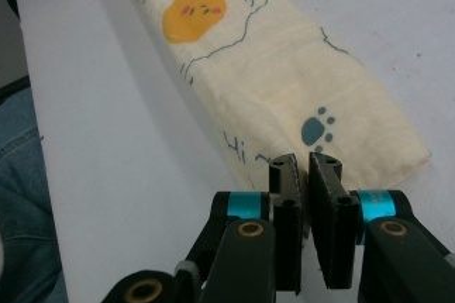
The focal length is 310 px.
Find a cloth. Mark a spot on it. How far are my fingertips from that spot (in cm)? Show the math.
Where the fingertips would meet: pixel (294, 186), depth ≈ 11.2 cm
Cloth: pixel (292, 96), depth ≈ 15.3 cm
Forward = object depth - fingertip depth = 15.3 - 11.2 = 4.1 cm
Right of the fingertips ≈ 0.2 cm
Down from the fingertips ≈ -4.3 cm
Total distance = √(forward² + right² + down²) = √(4.1² + 0.2² + (-4.3)²) = 5.9 cm
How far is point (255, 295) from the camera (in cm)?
5.1
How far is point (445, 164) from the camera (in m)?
0.122
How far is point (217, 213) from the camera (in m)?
0.081
